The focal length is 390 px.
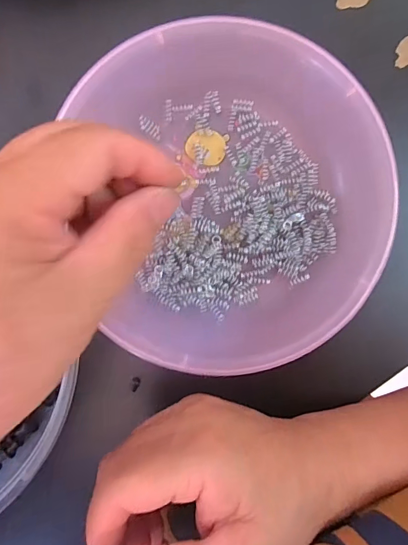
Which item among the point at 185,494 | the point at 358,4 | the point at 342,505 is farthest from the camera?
the point at 358,4

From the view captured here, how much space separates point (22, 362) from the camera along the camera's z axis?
0.416ft

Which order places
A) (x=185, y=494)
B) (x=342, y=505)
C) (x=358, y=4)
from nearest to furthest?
(x=185, y=494), (x=342, y=505), (x=358, y=4)

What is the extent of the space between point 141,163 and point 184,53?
0.11 meters

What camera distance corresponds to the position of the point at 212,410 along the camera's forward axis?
192 mm

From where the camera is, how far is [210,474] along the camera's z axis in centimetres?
17.0

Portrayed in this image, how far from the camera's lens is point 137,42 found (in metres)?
0.20

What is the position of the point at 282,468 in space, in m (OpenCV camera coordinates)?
(0.036, 0.087, 0.184)

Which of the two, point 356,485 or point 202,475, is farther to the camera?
point 356,485

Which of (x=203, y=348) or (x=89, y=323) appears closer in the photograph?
(x=89, y=323)

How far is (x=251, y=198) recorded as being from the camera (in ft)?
0.77

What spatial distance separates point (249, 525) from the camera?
172 mm

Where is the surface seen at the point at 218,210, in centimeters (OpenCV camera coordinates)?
(0.9, -3.9, 23.9)

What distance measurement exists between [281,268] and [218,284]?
0.133ft

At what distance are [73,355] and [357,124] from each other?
0.603 ft

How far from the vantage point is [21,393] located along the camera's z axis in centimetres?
13.5

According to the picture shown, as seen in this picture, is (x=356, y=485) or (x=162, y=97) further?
(x=162, y=97)

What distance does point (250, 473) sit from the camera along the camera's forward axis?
0.17m

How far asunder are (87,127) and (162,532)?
19.4 cm

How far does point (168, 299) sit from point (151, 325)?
19 millimetres

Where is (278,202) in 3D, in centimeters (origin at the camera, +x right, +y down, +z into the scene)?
(4.7, -4.4, 23.6)

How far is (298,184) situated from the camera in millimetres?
236
